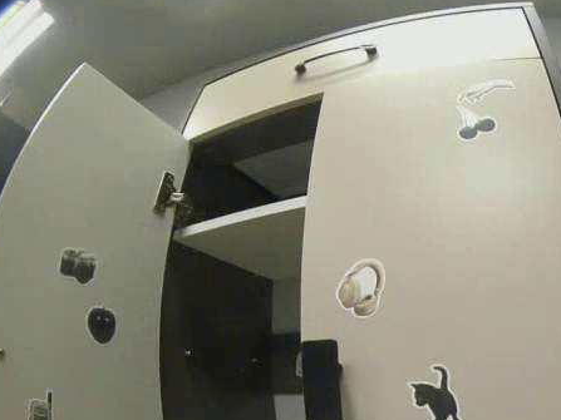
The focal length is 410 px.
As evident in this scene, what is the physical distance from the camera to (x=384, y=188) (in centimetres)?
36.6

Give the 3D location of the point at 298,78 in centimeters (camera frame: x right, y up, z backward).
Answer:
(0.6, 21.1, -55.3)

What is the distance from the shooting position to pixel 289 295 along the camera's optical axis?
2.377ft

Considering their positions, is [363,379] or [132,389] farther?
[132,389]

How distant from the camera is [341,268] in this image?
0.348m

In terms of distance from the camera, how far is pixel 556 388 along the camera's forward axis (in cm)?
20.2

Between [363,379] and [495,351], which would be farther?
[363,379]

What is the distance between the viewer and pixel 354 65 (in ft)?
1.651

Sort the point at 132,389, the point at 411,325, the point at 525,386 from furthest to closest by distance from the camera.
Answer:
the point at 132,389, the point at 411,325, the point at 525,386

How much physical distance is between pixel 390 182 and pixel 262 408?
49.6 cm

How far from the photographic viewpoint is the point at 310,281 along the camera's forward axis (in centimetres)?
36.0

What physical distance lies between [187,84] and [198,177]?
1.854 m

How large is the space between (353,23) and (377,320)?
5.899 feet

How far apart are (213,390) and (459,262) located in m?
0.432

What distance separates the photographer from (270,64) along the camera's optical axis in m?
0.616

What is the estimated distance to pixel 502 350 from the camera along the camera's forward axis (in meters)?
0.238

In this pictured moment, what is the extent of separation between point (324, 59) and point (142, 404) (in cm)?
54.6

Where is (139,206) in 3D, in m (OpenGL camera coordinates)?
(-0.189, 0.017, -0.510)

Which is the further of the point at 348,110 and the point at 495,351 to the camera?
the point at 348,110

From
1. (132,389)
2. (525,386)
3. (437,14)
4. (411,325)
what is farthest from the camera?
(437,14)

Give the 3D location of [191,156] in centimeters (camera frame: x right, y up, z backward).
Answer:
(-14.4, 9.8, -61.5)

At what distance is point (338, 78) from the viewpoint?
0.505 meters

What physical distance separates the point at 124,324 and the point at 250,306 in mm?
281
